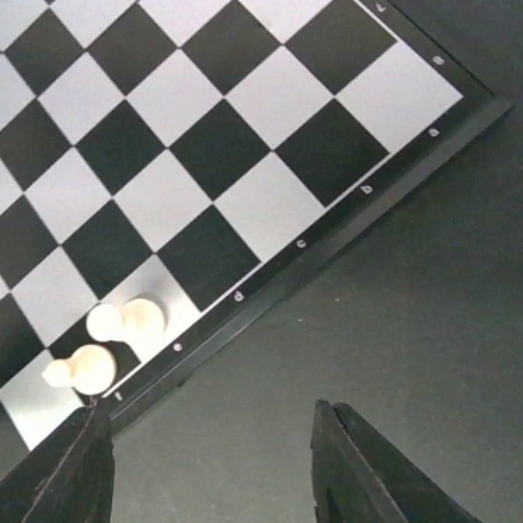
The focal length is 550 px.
Estimate how much forward motion is left before the fingertips draw even with the small black-and-white chequered board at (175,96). In millimeters, please.
about 166 millimetres
Estimate how much forward motion is left before the fingertips draw even with the white pawn at (87,372). In millimeters, please.
about 101 millimetres
what sideways move puts the gripper in line with the white pawn at (87,372), in millimeters?
left by 48 millimetres
How much should the hand move in the plane normal to the approach direction to point right at the small black-and-white chequered board, in millimeters?
left by 14 millimetres, then up by 26 millimetres
